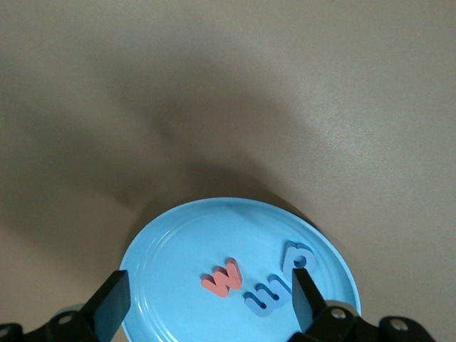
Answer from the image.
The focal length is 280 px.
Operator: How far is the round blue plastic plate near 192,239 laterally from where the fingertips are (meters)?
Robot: 0.020 m left, approximately.
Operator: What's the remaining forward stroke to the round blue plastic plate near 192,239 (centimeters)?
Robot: Approx. 6.8 cm.
